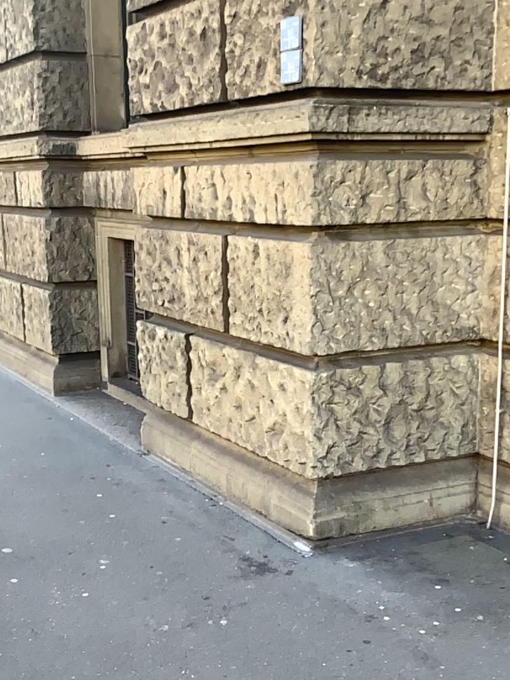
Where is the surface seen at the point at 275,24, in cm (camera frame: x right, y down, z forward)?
(8, -125, 415)

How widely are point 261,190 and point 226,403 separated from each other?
1006mm

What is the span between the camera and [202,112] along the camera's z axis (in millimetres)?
4645

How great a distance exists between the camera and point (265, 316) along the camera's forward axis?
4391mm

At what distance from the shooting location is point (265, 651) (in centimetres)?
328

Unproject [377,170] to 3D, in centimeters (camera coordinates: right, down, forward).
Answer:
(49, -67, 415)

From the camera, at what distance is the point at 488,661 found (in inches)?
126

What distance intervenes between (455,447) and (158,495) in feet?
4.57

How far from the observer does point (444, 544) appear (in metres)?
4.21

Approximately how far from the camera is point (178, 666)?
318 centimetres

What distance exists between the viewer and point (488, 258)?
4.32 metres

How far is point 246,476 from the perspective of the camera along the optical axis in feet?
15.7

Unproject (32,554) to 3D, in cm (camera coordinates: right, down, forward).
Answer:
(-90, 87, 411)

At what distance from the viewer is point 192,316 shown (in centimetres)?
497
